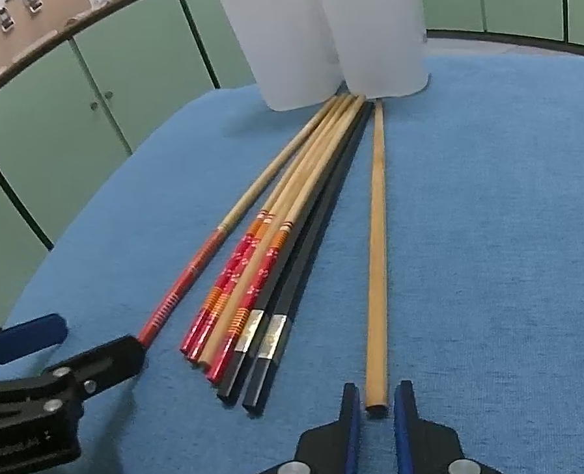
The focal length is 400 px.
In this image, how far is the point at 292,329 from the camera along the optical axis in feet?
0.51

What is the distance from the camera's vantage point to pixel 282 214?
0.21 metres

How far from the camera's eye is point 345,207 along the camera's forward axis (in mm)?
203

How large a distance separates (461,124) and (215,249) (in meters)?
0.17

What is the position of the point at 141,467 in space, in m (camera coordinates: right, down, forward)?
(-0.064, 0.086, 0.131)

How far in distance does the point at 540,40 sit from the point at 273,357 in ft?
7.32

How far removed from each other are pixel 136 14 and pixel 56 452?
149.5 cm

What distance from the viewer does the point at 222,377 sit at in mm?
148

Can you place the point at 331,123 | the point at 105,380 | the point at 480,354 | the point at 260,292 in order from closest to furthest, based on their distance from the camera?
the point at 480,354 → the point at 105,380 → the point at 260,292 → the point at 331,123

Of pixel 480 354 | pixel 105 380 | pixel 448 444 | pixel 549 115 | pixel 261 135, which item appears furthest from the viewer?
pixel 261 135

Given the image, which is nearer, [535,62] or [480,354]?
[480,354]

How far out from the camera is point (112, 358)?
0.496 ft

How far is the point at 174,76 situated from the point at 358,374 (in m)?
1.51

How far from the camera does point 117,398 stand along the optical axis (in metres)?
0.16

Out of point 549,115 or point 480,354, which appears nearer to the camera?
point 480,354

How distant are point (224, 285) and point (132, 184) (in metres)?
0.21

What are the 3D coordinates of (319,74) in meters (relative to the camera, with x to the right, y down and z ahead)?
(0.018, -0.132, 0.306)

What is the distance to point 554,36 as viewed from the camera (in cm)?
154.1

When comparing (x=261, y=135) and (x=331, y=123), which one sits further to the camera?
(x=261, y=135)

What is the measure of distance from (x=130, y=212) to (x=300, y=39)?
0.18 meters

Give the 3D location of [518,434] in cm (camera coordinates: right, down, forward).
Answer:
(6.5, 5.7, 9.2)

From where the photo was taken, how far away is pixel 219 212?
0.24 m

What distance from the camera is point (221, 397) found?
13.9 cm
